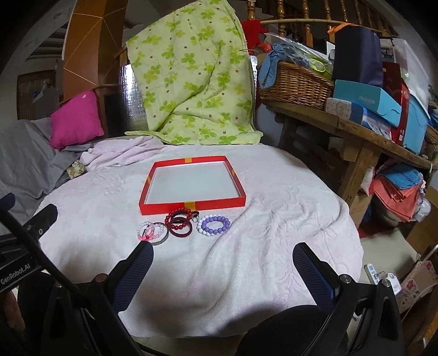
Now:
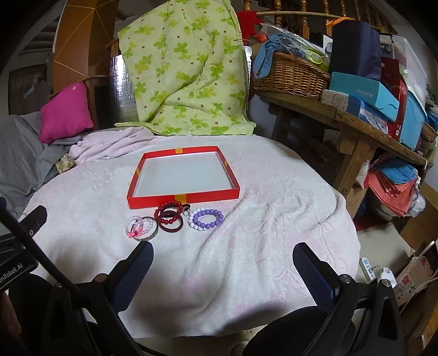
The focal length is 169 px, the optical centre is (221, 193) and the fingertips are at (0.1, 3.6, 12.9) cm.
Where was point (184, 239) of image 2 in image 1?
[193, 244]
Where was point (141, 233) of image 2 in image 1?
[152, 237]
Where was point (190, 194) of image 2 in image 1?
[199, 202]
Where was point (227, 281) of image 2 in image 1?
[231, 283]
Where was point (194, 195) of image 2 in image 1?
[203, 203]
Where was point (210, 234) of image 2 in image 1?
[217, 239]
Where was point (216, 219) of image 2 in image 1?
[223, 225]
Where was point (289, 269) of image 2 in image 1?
[291, 272]
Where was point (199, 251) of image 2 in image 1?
[207, 255]
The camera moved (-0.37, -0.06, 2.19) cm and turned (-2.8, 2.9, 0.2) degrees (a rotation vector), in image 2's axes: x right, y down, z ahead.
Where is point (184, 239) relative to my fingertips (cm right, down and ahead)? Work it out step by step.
In image 1: (193, 244)
Lens distortion: small
Without the rotation = (193, 244) rotated by (2.8, -2.9, -0.2) degrees = (185, 236)
Disparity in y = 236 - 239 = -3 px, too small to triangulate
Depth ≈ 29.8 cm
Right of the camera ≈ -7.0 cm
Down from the camera ≈ 8.6 cm
From the fingertips = (right, down, depth) - fingertips = (-7.0, 8.6, 29.8) - (0.1, 3.6, 12.9) = (-7.1, 5.0, 16.9) cm
Between the fingers? no
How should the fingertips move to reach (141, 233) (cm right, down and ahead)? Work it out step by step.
In image 1: (152, 237)
Lens distortion: too large to triangulate
Depth ≈ 29.9 cm
Right of the camera ≈ -15.8 cm
Down from the camera ≈ 7.9 cm
From the fingertips = (right, down, depth) - fingertips = (-15.8, 7.9, 29.9) - (0.1, 3.6, 12.9) = (-15.9, 4.3, 17.0) cm
Between the fingers? no
